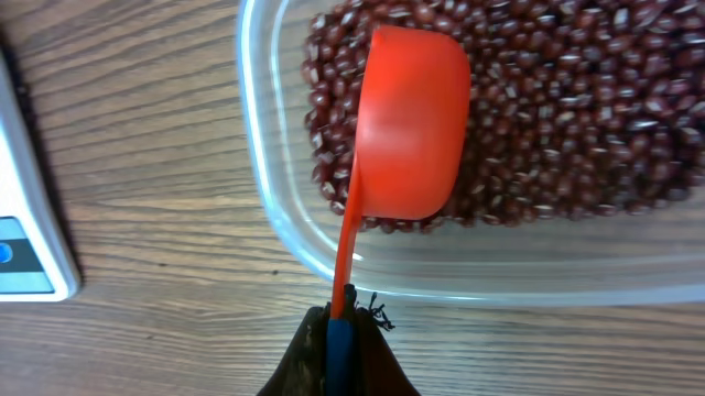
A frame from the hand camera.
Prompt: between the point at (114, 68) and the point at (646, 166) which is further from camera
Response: The point at (114, 68).

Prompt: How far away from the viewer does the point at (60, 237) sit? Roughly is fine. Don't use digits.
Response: Twenty-three centimetres.

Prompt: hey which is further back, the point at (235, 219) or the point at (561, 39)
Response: The point at (235, 219).

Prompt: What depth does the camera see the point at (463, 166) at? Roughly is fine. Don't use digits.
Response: Thirteen centimetres.

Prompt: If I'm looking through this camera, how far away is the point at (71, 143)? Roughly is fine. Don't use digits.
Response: Twenty-two centimetres.

